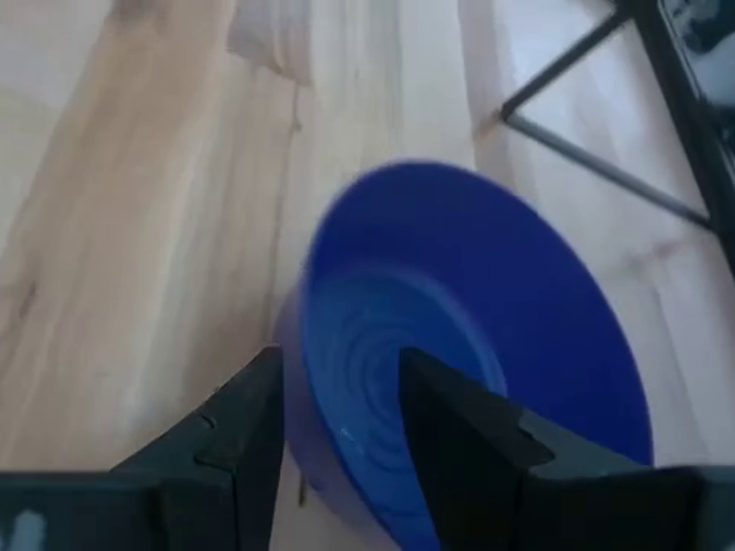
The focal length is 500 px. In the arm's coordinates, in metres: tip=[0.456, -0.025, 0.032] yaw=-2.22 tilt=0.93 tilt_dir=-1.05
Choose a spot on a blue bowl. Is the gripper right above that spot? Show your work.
Blue bowl: pixel (443, 274)
Where the gripper would land: (264, 400)
Offset right in the image ~ 0.063 m
Offset up in the image ~ 0.049 m
Image right, in the arm's axes = (cos(yaw), sin(yaw)) = (cos(-2.22), sin(-2.22)) = (-0.605, -0.797)
Image up, in the arm's axes = (-sin(yaw), cos(yaw)) = (0.797, -0.605)
Move = offset right * image right + offset up * image up = 0.063 * (-0.605, -0.797) + 0.049 * (0.797, -0.605) = (0.001, -0.080) m
Goal = tip + move = (0.456, -0.025) + (0.001, -0.080) = (0.457, -0.105) m
Distance to move = sqrt(0.001**2 + (-0.080)**2) = 0.080 m
Lined up (within 0.02 m)? 0.080 >= 0.02, so no
